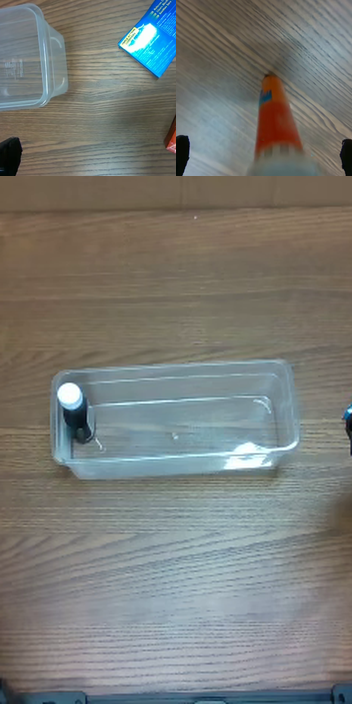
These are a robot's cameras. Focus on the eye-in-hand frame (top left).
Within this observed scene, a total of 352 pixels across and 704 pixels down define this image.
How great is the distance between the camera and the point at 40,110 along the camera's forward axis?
1.062 ft

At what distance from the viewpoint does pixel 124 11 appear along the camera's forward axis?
274 millimetres

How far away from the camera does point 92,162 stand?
0.985 ft

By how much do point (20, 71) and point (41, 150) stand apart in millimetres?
158

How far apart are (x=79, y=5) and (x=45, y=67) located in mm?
155

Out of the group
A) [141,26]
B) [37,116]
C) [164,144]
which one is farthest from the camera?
[37,116]

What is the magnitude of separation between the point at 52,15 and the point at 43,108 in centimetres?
17.5

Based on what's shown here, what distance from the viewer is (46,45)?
20.9 cm

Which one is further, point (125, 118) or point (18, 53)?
point (18, 53)

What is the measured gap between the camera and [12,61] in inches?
13.12

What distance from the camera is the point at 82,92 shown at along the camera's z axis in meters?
0.300

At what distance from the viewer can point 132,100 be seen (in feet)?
0.911

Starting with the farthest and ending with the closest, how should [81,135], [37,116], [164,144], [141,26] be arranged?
[37,116], [81,135], [164,144], [141,26]

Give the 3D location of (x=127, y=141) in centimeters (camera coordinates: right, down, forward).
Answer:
(6.9, 9.2, 28.2)

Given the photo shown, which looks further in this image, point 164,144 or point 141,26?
point 164,144

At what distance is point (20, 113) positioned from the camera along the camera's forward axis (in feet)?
1.101

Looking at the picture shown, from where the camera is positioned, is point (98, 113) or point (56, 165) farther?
point (56, 165)

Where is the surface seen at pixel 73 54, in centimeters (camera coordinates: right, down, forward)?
(-2.5, -6.1, 30.1)

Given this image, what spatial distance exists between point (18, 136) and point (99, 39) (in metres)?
0.246

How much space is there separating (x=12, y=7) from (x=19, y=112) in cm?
19.8

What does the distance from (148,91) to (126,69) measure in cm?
5.1

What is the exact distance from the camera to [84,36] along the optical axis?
29.5 centimetres

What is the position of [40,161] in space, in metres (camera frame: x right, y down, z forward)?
(-0.093, 0.143, 0.329)
